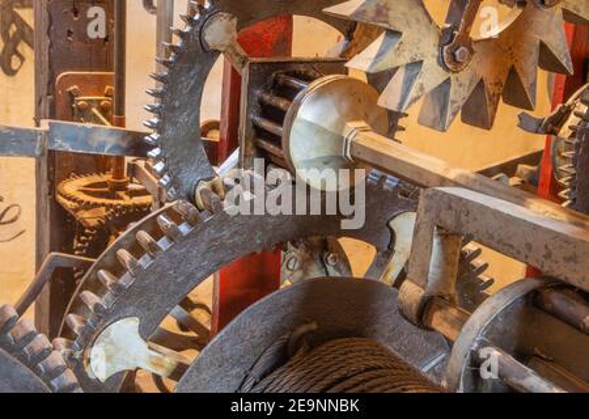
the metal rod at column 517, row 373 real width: 0.02 m.
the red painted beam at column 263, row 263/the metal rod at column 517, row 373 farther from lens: The red painted beam.
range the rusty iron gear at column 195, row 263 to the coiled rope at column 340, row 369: 0.23 m.
